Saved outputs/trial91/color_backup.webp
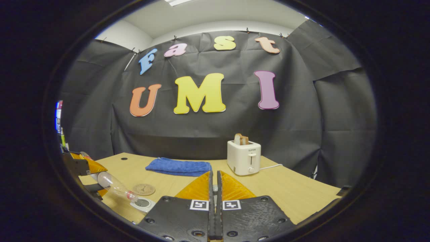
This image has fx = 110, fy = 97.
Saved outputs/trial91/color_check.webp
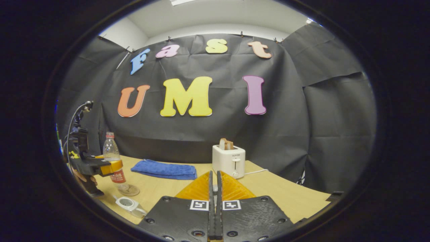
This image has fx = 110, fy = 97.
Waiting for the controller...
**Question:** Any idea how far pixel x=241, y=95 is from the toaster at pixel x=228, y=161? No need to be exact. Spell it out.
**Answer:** Forty-four centimetres.

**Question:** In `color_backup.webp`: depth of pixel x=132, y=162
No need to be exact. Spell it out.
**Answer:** Fifty centimetres.

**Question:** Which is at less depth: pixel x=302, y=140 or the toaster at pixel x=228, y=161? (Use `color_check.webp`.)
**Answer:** The toaster at pixel x=228, y=161.

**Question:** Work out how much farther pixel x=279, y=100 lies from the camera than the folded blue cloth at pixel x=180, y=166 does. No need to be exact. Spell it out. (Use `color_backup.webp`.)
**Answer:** Eight centimetres.

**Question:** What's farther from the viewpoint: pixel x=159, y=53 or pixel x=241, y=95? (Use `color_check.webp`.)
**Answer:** Pixel x=159, y=53.

